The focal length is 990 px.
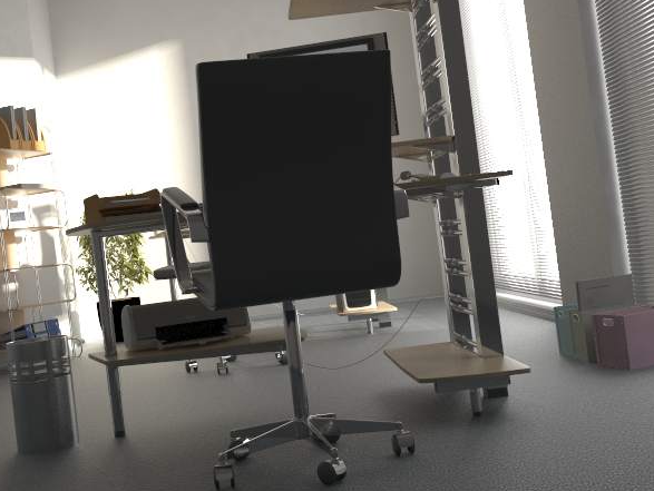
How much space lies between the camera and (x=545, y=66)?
5031mm

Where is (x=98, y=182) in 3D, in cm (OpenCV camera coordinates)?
(-184, -51, 785)

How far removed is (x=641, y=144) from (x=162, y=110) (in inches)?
182

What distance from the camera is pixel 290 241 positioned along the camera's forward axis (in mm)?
2439

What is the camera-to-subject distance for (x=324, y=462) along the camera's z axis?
95.9 inches

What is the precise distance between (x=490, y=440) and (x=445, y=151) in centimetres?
109

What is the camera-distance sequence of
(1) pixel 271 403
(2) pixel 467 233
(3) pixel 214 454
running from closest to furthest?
1. (3) pixel 214 454
2. (2) pixel 467 233
3. (1) pixel 271 403

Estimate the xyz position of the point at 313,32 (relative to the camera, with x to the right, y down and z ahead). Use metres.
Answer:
(-0.11, -1.73, 7.98)

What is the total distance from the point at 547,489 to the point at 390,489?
360 mm

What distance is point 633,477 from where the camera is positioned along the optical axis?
2.22 m

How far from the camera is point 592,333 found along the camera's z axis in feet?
12.7

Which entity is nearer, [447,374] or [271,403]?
[447,374]

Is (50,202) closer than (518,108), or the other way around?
(518,108)

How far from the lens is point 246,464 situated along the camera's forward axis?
2.75m

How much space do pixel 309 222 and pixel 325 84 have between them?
34cm

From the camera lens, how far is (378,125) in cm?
247

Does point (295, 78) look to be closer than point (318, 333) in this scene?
Yes

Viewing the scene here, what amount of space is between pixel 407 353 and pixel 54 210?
13.9ft

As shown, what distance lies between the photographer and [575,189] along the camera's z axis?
4.83m

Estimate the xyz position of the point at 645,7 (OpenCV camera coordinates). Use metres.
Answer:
(1.25, -0.94, 3.93)

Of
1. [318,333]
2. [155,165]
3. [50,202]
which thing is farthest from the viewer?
[155,165]

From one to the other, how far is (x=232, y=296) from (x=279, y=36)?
585 cm

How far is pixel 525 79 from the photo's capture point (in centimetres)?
604
